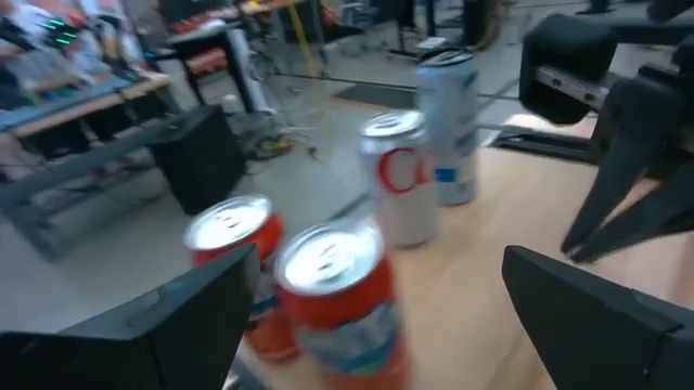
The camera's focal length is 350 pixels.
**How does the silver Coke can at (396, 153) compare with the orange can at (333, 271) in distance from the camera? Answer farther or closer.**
farther

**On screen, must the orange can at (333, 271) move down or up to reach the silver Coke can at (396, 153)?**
up

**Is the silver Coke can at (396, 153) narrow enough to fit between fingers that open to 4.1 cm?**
No.

